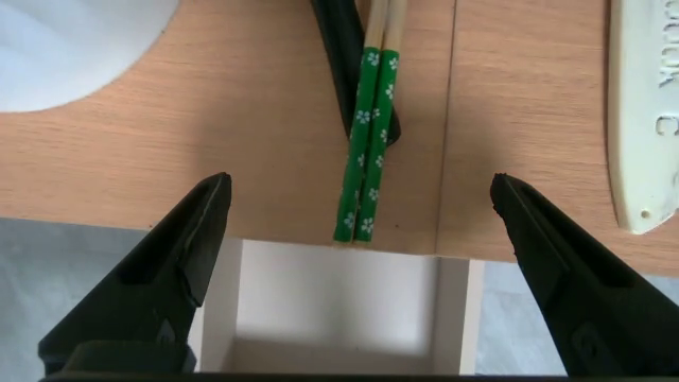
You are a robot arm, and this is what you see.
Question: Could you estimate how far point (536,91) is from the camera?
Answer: 15.8 cm

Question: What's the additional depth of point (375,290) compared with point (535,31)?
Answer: 38.9 cm

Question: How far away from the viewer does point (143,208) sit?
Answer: 16.0 cm

